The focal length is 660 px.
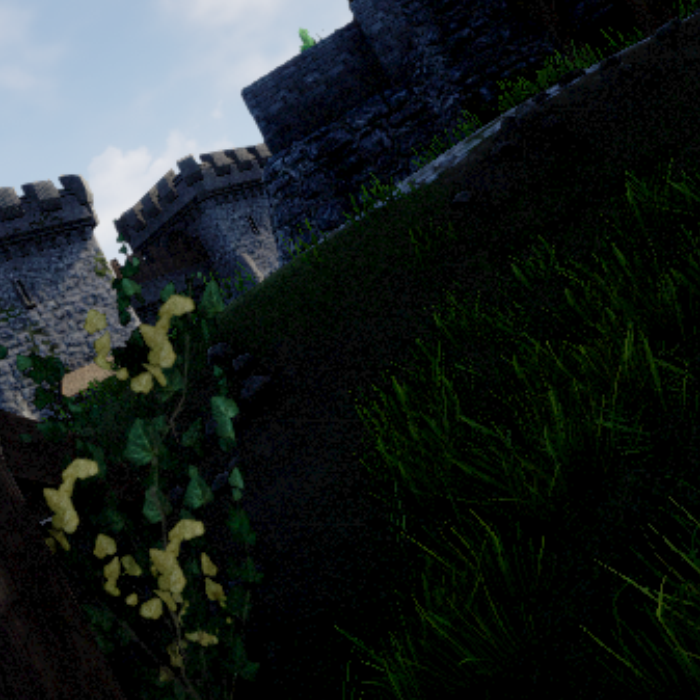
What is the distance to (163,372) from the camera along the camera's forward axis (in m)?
2.71

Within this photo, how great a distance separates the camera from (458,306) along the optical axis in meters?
5.44

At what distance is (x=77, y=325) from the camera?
38388 mm

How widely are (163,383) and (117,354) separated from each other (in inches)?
11.7

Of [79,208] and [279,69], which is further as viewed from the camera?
[79,208]

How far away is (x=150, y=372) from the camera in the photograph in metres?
2.64

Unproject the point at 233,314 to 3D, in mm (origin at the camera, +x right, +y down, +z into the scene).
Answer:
(-1362, -426, 7637)

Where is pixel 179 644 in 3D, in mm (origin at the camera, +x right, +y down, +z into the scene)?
(-694, 1184, 2724)

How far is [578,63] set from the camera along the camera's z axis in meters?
10.8

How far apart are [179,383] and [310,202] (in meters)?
12.8

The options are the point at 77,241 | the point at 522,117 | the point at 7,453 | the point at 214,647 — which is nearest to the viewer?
the point at 214,647

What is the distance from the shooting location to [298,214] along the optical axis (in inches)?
595

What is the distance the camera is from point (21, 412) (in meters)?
34.5

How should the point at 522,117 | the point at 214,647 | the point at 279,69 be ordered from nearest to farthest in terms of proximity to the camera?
the point at 214,647, the point at 522,117, the point at 279,69

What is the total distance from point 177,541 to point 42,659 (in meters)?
0.61

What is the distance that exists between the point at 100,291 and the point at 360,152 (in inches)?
1157

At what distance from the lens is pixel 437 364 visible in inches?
193

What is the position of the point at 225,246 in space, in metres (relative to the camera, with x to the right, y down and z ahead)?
(-9.44, -7.90, 49.13)

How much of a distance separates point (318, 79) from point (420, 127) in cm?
297

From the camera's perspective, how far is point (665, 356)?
3.95 meters

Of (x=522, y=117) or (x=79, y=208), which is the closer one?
(x=522, y=117)

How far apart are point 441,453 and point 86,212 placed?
136 feet
